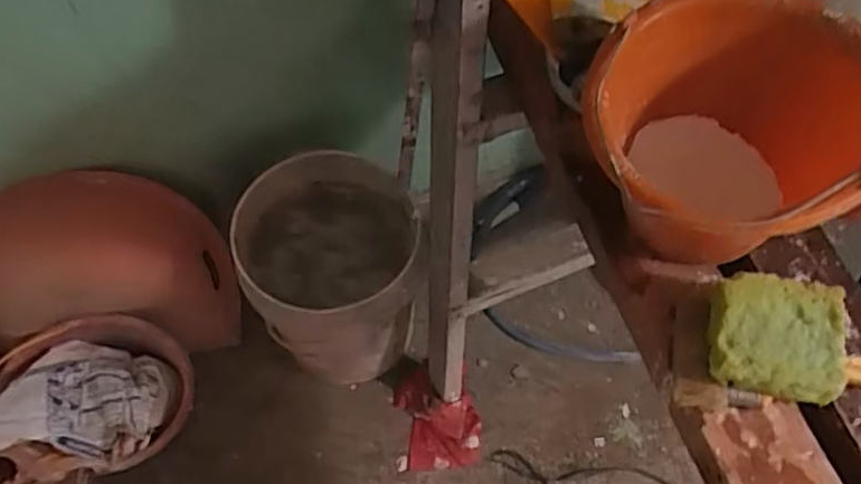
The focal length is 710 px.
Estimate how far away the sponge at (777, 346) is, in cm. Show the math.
Endpoints: (708, 339), (847, 339)
True size ≈ 12.5 cm
Size in the image = 847 − 708 = 139 px
Distance = focal length × true size / size in the image = 710 × 12.5 / 139 = 63.8 cm
